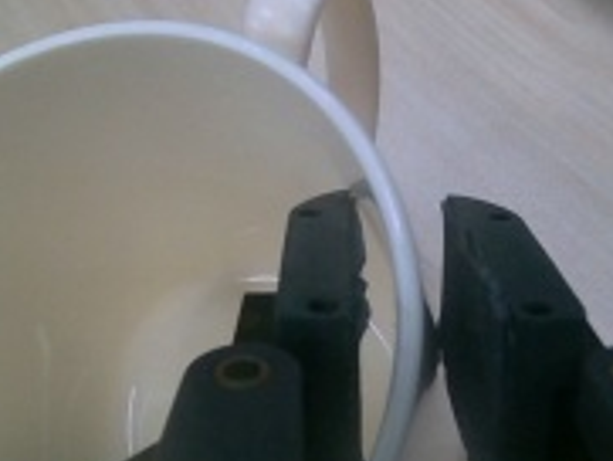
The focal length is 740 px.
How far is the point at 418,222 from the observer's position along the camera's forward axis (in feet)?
0.58

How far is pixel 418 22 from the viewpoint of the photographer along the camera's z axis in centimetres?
19.7

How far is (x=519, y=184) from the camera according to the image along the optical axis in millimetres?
174

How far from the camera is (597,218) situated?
16.7 centimetres

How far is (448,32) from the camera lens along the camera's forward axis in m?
0.19

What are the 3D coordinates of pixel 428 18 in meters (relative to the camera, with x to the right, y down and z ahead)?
(0.033, -0.058, 0.198)

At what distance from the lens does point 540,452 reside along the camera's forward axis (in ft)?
0.24

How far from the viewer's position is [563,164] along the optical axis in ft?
0.57

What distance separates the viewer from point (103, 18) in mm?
224
